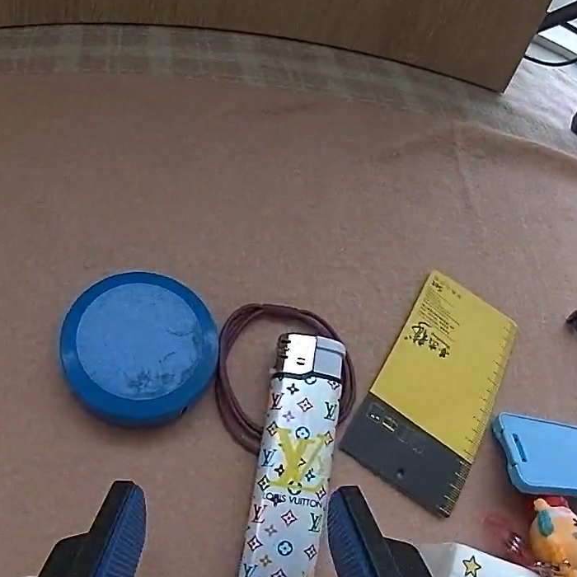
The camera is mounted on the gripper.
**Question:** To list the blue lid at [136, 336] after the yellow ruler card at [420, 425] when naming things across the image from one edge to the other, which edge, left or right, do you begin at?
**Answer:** right

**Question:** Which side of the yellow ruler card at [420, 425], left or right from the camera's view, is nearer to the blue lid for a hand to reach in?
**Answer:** left

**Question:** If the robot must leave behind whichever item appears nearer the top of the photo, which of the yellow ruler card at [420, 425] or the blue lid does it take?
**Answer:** the yellow ruler card

